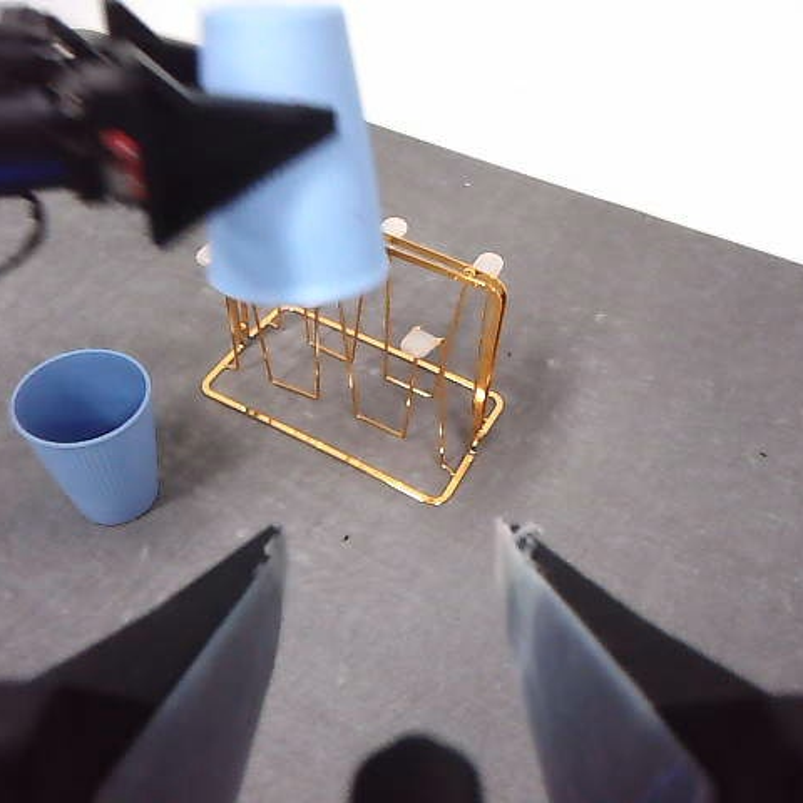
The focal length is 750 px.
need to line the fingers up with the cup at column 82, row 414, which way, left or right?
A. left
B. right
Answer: A. left
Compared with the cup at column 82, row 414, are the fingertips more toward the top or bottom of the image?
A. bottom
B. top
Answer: A. bottom
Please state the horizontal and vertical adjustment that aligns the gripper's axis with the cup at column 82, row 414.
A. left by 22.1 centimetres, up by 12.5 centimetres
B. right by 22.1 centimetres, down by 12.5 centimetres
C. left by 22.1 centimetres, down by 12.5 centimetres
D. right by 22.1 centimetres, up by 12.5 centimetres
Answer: C. left by 22.1 centimetres, down by 12.5 centimetres
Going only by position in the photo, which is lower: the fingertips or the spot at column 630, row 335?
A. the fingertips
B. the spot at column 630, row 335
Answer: A. the fingertips
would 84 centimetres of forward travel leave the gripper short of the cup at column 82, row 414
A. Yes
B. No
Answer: B. No
